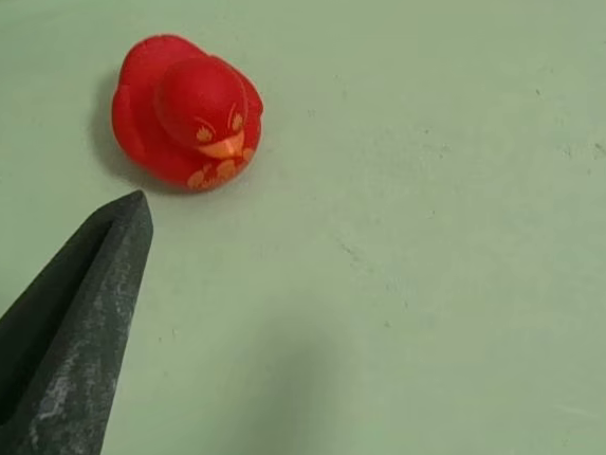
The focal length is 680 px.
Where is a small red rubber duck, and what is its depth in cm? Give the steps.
Position in the image: (187, 107)
Edge pixels: (152, 172), (217, 57)
Size in pixels = sqrt((217 - 152)^2 + (172 - 57)^2) = 132 px
Actual size ≈ 4.0 cm
Depth = focal length * actual size / size in pixels = 680 * 4.0 / 132 = 20.6 cm
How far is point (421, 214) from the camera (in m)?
0.23
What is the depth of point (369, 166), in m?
0.24
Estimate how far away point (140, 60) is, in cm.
20.9
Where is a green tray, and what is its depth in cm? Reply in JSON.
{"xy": [418, 424], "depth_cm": 20.2}
